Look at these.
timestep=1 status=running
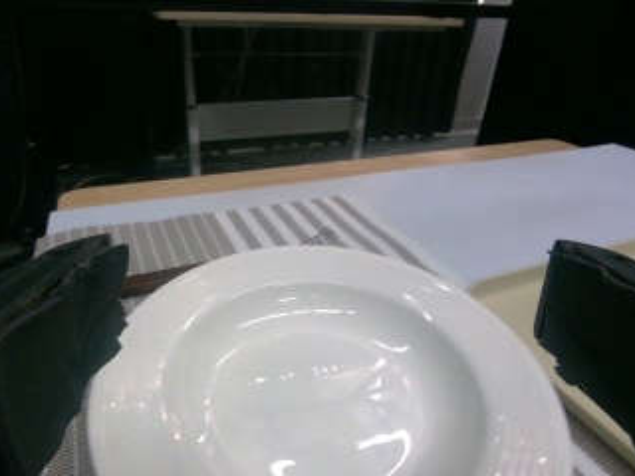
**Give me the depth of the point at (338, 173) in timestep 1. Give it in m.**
0.565 m

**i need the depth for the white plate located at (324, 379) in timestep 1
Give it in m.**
0.235 m

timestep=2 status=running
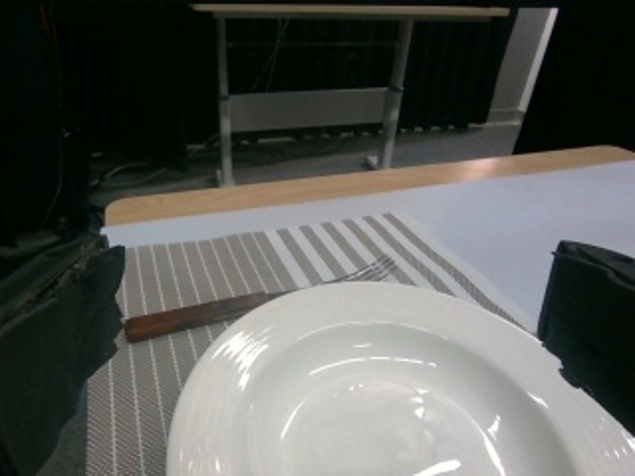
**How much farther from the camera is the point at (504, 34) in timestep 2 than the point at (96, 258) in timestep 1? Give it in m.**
2.230 m

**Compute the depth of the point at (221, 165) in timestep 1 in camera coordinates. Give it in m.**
2.009 m

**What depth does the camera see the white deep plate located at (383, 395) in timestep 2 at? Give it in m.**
0.246 m

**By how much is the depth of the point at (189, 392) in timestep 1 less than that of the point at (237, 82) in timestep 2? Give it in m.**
1.561 m

